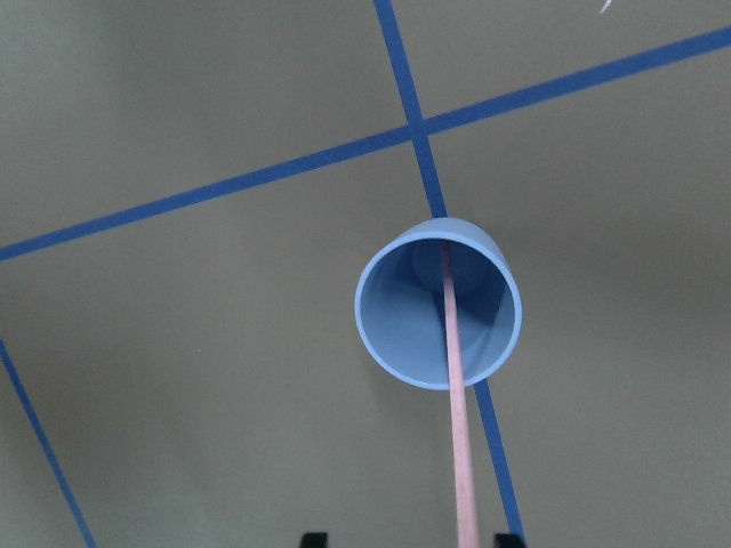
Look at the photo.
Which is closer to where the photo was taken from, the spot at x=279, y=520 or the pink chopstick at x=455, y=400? the pink chopstick at x=455, y=400
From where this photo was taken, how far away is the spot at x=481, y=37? 30.9 cm
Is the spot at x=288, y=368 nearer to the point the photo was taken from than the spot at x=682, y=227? no
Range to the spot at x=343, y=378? 39.3 cm
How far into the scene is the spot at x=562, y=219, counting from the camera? 32.7 cm
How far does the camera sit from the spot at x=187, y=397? 43.1 cm
